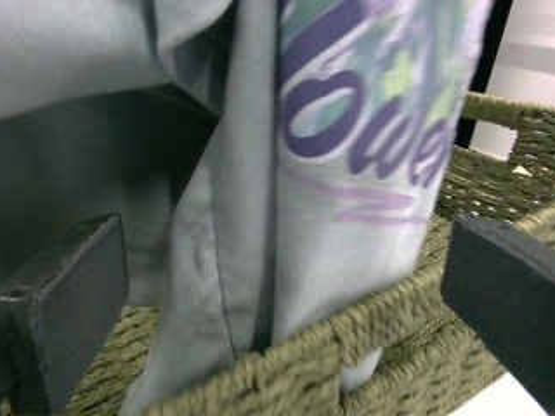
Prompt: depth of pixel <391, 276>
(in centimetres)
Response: The range from the camera to pixel <391, 276> is 11.9 centimetres.

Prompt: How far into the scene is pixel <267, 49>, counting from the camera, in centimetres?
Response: From the viewpoint of this photo, pixel <267, 49> is 9.4 centimetres away.

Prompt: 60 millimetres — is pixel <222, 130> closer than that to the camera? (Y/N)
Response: N.

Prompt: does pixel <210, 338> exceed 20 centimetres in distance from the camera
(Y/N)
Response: N.

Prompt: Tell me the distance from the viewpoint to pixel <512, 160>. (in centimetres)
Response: From the viewpoint of this photo, pixel <512, 160> is 28.3 centimetres away.

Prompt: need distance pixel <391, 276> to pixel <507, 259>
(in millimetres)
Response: Pixel <507, 259> lies at a distance from pixel <391, 276> of about 44 millimetres.

